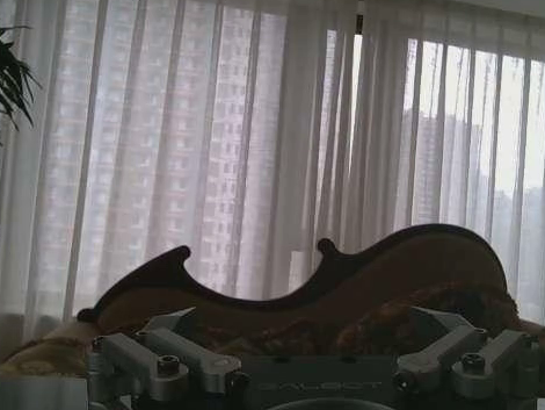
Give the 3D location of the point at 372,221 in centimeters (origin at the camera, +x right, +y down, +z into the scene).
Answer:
(52.6, 8.4, 239.0)

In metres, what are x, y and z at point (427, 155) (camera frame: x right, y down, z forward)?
(0.840, -0.272, 2.464)

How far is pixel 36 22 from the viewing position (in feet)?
7.13

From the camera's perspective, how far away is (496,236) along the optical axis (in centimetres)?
249.0

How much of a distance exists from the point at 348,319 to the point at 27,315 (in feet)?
4.89

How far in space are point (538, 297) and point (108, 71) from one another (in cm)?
257.7

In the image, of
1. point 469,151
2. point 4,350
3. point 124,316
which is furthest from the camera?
point 469,151

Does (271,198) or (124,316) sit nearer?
(124,316)

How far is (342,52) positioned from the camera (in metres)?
2.41

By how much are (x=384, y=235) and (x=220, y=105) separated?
1.07 meters

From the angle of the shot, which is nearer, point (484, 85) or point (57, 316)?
point (57, 316)

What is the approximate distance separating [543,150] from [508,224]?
482mm

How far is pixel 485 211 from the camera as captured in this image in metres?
2.49

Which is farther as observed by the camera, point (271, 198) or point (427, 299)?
point (271, 198)

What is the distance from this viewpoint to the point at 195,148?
2253mm

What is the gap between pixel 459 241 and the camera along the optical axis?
5.886ft

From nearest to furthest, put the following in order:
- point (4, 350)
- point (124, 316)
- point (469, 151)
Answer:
point (124, 316) < point (4, 350) < point (469, 151)

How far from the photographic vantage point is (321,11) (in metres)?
2.39

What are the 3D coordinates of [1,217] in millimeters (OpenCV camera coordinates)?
(-1251, 59, 2115)

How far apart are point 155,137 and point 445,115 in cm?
155.1

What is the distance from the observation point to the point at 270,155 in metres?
2.31

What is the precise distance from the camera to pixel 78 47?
2.19 meters

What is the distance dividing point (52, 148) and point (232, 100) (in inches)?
34.69
